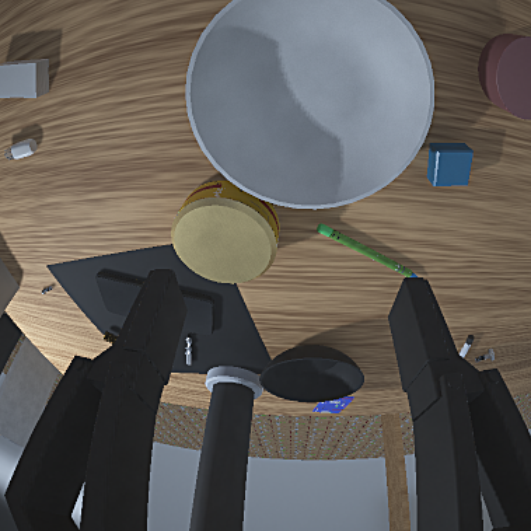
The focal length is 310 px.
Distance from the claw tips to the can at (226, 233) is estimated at 12 centimetres.
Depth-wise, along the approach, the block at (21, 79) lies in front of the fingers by 13 centimetres.
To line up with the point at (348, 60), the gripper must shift right.
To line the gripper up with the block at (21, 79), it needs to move 22 centimetres to the left.
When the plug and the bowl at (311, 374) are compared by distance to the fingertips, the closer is the plug.
